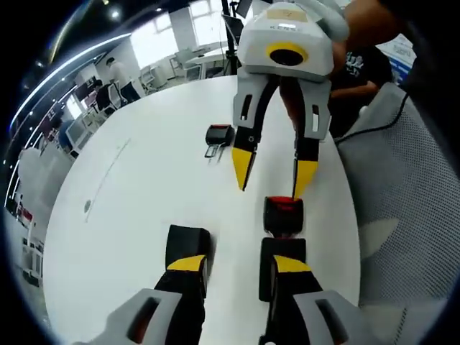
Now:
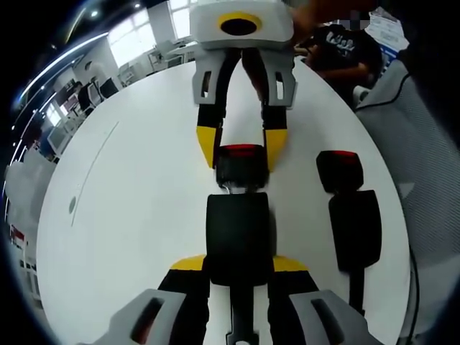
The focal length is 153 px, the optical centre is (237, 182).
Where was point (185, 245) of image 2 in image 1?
[158, 250]
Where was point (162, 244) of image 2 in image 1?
[145, 247]
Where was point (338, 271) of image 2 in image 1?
[259, 297]
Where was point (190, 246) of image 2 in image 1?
[161, 252]
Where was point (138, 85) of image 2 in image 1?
[151, 100]
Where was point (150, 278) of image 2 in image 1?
[134, 268]
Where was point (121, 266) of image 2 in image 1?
[117, 257]
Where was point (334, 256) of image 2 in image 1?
[258, 285]
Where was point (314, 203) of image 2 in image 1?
[251, 239]
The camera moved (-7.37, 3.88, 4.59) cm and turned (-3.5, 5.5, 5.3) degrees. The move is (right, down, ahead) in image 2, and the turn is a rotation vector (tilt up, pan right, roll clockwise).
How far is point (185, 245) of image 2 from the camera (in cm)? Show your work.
Match in image 1: (158, 250)
Lens distortion: too large to triangulate
Estimated depth ≈ 13.5 cm
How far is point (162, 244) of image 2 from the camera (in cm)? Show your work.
Match in image 1: (145, 247)
Lens distortion: too large to triangulate
Estimated depth ≈ 13.7 cm
